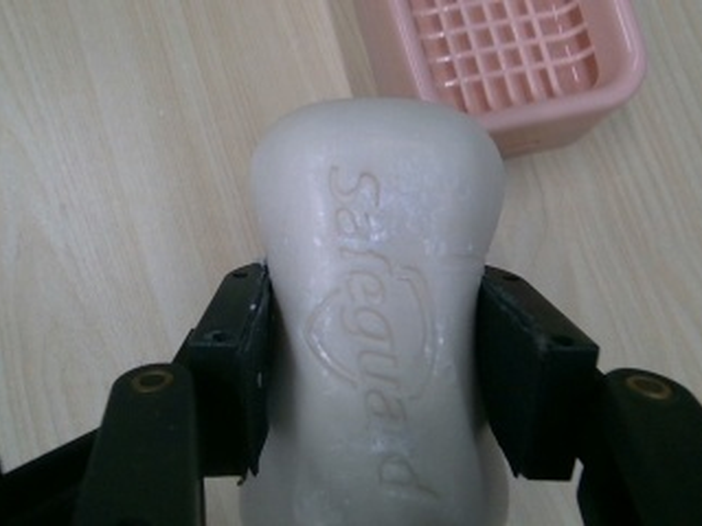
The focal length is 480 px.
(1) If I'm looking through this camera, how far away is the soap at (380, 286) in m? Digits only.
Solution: 0.068
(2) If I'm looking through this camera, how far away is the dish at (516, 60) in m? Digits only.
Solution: 0.179
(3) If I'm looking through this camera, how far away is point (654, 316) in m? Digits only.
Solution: 0.190
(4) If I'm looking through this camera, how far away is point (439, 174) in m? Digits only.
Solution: 0.070
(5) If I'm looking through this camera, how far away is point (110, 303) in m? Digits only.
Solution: 0.165
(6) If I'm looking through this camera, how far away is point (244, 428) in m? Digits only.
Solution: 0.067
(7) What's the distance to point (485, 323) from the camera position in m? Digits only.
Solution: 0.082
